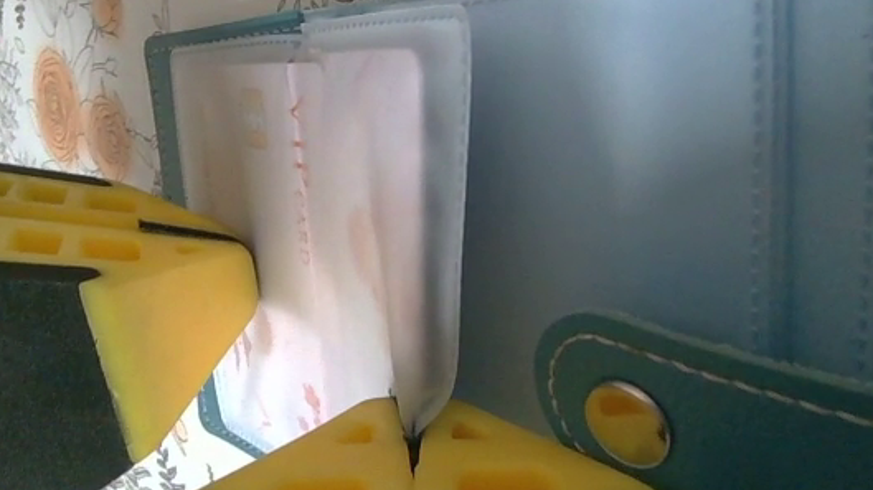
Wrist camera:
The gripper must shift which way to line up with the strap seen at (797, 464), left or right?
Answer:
Right
